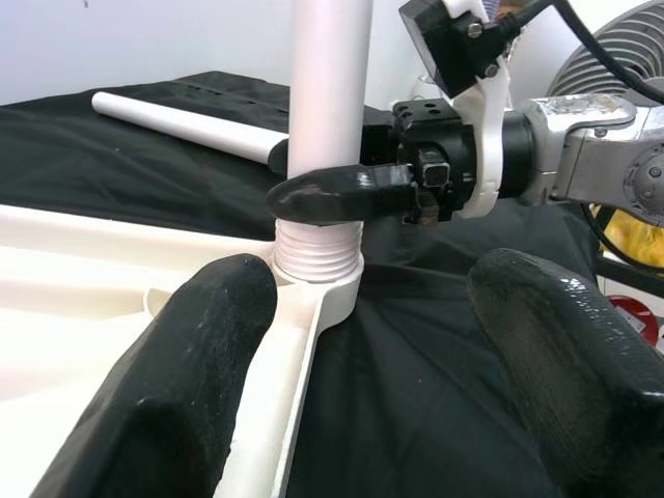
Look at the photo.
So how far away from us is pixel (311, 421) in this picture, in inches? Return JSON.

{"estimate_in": 7.5}

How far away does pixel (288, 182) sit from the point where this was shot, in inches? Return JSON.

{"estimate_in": 7.5}

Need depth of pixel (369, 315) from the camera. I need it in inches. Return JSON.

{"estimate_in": 9.8}

